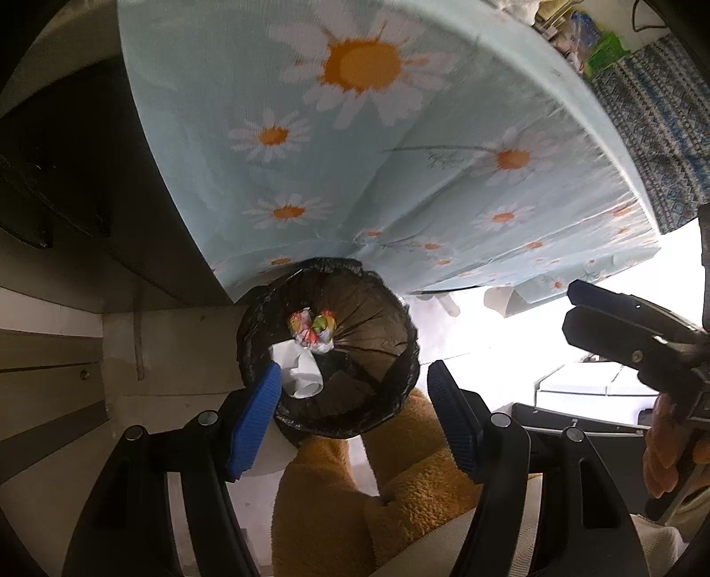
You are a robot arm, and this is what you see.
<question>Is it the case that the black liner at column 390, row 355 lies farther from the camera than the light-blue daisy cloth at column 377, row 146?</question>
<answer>Yes.</answer>
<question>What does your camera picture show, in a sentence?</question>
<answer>It shows a black-lined bin with a little rubbish in it, seen from above between two gripper jaws, beside a table covered with a daisy-patterned cloth.</answer>
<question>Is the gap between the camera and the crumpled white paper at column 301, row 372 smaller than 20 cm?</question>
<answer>No.</answer>
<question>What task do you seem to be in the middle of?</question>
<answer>It looks like rubbish is being thrown into a lined bin.</answer>
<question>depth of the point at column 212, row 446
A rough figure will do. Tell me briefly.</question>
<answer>6 cm from the camera.</answer>
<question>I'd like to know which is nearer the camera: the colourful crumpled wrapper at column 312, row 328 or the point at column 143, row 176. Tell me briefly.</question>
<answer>The point at column 143, row 176 is nearer.</answer>
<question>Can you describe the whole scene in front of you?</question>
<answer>I'm looking down at a bin with a black liner, holding a crumpled white piece and a colourful wrapper, with my blue-padded gripper jaws on either side. Above it hangs a light-blue cloth printed with white and orange daisies, and below it are someone's legs in fuzzy brown clothing. A hand holding another black gripper shows at the right, and there are dark furniture panels on the left.</answer>
